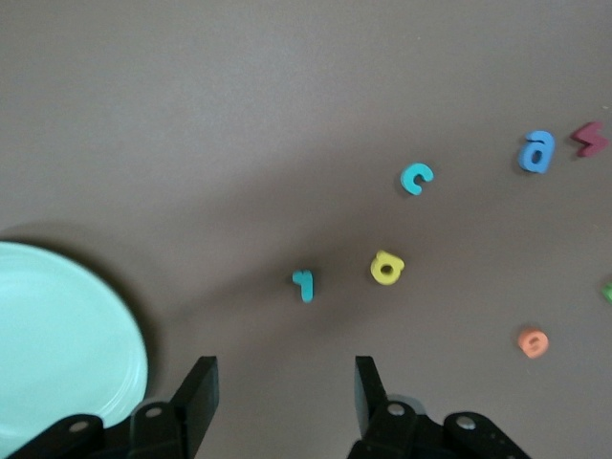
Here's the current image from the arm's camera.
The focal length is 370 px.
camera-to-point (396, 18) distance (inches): 10.9
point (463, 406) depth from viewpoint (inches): 14.3
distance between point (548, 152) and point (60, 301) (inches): 16.3
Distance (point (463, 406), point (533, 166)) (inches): 9.3
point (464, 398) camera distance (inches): 14.2
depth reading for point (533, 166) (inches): 12.1
